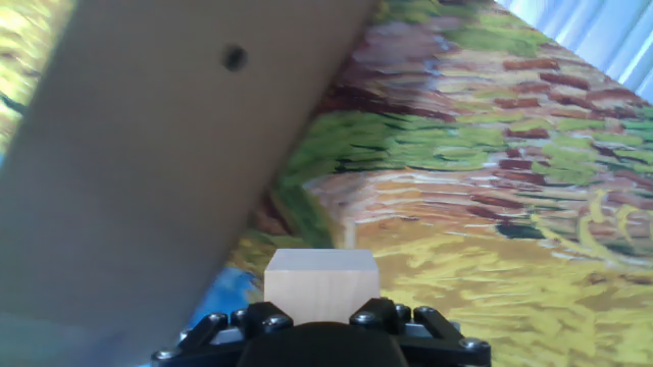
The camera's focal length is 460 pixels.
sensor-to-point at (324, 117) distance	49.3 cm.
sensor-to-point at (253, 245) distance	50.7 cm.
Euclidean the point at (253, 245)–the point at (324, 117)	16.0 cm.
